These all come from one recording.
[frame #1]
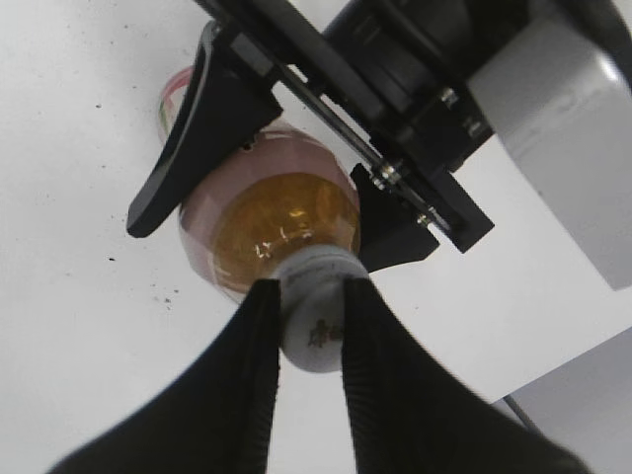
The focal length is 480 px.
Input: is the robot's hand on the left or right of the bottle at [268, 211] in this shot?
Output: right
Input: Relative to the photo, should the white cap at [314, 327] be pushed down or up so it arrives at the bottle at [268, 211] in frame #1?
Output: up
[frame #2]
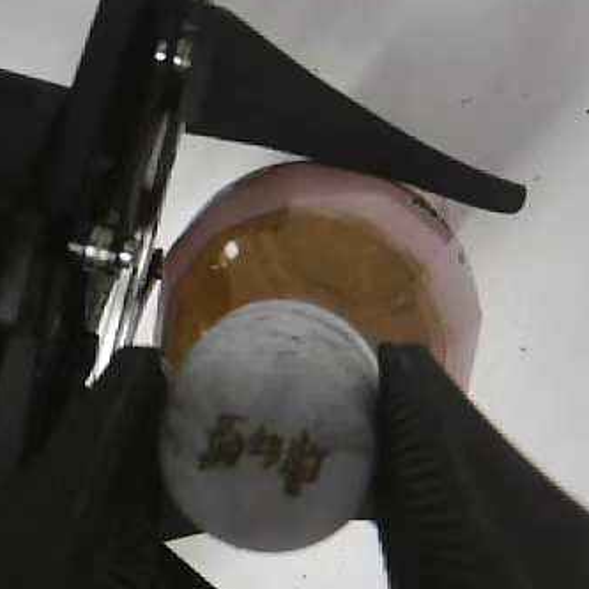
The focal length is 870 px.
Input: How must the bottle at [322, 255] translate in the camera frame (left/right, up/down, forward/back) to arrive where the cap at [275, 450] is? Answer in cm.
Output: 0.8 centimeters left, 2.2 centimeters down and 3.7 centimeters back
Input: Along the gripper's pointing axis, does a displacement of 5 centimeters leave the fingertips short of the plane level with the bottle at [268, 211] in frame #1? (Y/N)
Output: N
